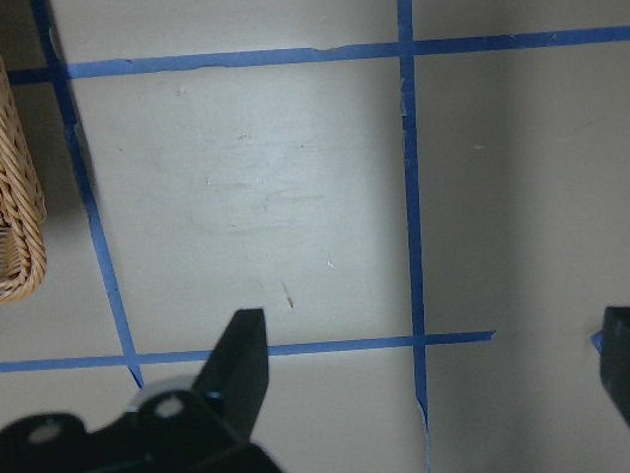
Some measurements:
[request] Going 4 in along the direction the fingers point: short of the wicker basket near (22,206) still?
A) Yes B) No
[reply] A) Yes
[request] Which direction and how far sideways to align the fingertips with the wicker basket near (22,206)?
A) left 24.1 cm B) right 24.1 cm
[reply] A) left 24.1 cm
